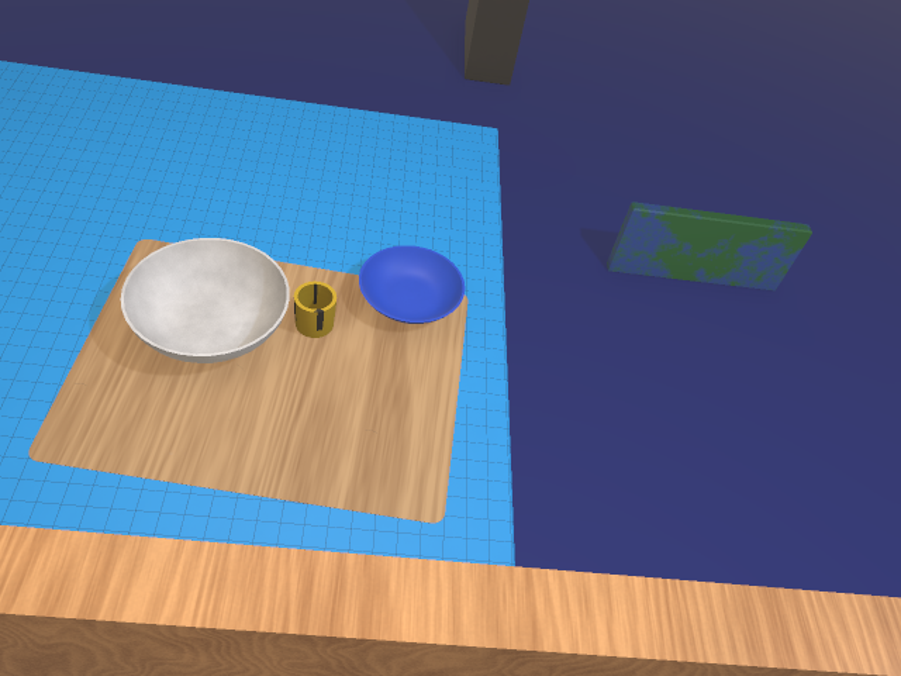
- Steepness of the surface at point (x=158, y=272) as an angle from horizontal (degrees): 59 degrees
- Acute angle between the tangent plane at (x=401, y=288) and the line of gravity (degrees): 90 degrees
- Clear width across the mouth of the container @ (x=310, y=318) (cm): 4 cm
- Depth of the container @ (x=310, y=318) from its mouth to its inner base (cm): 4 cm
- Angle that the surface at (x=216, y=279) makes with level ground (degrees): 38 degrees
